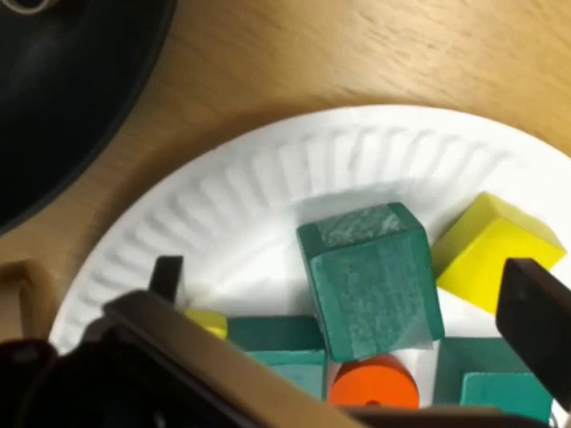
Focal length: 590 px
The side of the image the yellow block located at <496, 233> must move toward to reach the white plate located at <336, 161> is the left.
In this picture, the yellow block located at <496, 233> is positioned, with respect to the green block located at <364, 245>, to the right.
In image terms, the vertical direction the green block located at <364, 245> must move to reach the white plate located at <336, 161> is up.
